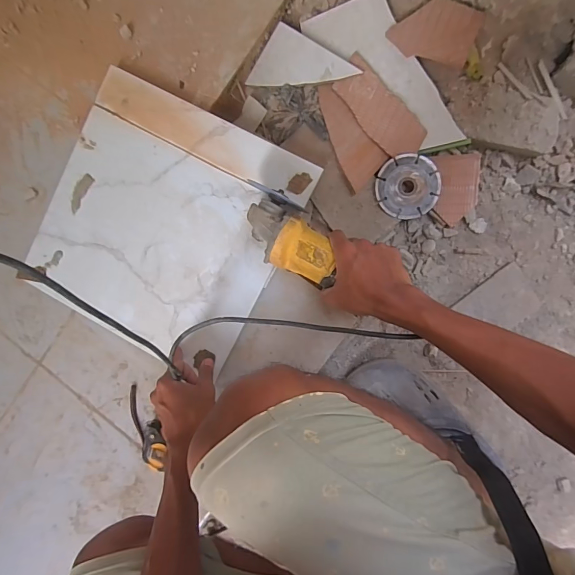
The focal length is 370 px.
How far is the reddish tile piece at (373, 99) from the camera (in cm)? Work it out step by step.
Edges: (348, 78), (417, 152)
Actual size: about 15.7 cm
Size in the image = sqrt((417 - 348)^2 + (152 - 78)^2) = 101 px
Depth = focal length * actual size / size in the image = 370 * 15.7 / 101 = 57.5 cm
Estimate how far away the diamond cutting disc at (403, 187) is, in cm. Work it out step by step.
Edges: (374, 186), (441, 186)
Actual size: about 10.5 cm
Size in the image = 441 - 374 = 67 px
Depth = focal length * actual size / size in the image = 370 * 10.5 / 67 = 58.0 cm
